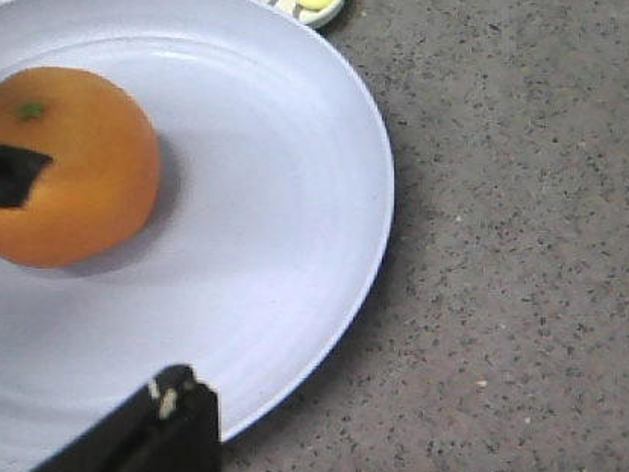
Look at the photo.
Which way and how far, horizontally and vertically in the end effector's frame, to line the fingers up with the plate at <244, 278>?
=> left 6.9 centimeters; down 5.7 centimeters
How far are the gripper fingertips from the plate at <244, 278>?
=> 18.7 centimeters
